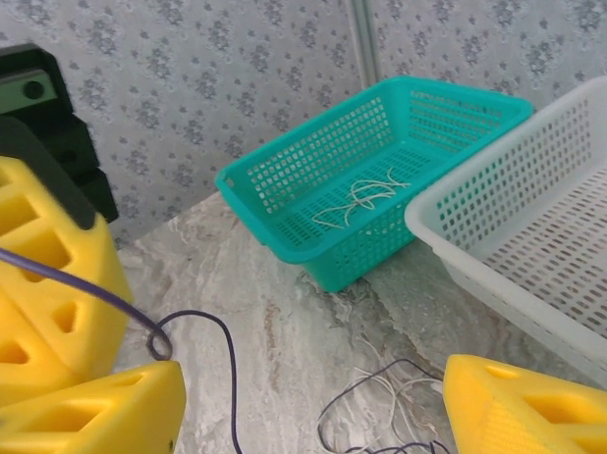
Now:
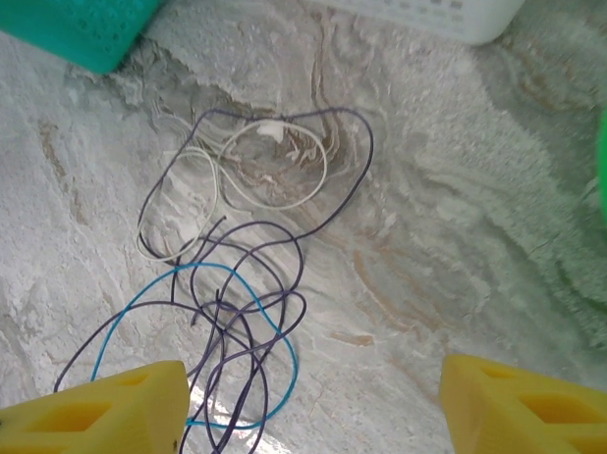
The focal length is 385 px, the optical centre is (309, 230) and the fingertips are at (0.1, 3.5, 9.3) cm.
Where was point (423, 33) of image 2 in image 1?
[580, 372]
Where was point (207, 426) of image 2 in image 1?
out of view
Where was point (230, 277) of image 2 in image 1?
out of view
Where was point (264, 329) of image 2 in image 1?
out of view
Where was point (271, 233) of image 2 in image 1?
out of view
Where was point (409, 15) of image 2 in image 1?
[568, 355]
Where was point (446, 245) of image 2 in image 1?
out of view
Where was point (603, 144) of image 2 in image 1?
out of view
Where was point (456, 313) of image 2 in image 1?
out of view
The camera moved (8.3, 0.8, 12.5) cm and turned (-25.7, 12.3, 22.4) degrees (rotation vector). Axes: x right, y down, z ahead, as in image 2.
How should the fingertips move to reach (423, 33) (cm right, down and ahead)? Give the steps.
Match in image 1: (580, 372)
Lens distortion: small
Without the rotation = (580, 372) rotated by (25.7, -12.3, -22.4) degrees = (468, 107)
Parallax in y = 107 - 33 = 74 px
Pixels from centre = 107 - 230 = -123 px
Depth = (focal length × move down - pixels from centre × move ahead) / parallax = (385 × 0.8 - (-123) × 12.5) / 74 = (308 - (-1537.5)) / 74 = 1845.5 / 74 = 24.9 cm
Right of the camera ≈ 7.5 cm
Down from the camera ≈ -12.9 cm
From the fingertips = (right, down, depth) - fingertips = (7.5, -12.9, 24.9) - (0.1, 3.5, 9.3) = (7.4, -16.4, 15.6) cm
Between the fingers? no
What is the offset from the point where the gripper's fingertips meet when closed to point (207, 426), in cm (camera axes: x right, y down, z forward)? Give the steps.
Match in image 1: out of view, so can't triangulate
Estimated depth ≈ 20.3 cm
Right of the camera = (x - centre x) × depth / focal length = (207 - 309) × 20.3 / 385 = -5.4 cm
Down from the camera = (y - centre y) × depth / focal length = (426 - 230) × 20.3 / 385 = 10.3 cm
From the fingertips = (right, down, depth) - fingertips = (-5.4, 10.3, 20.3) - (0.1, 3.5, 9.3) = (-5.5, 6.8, 11.0) cm
Between the fingers? no
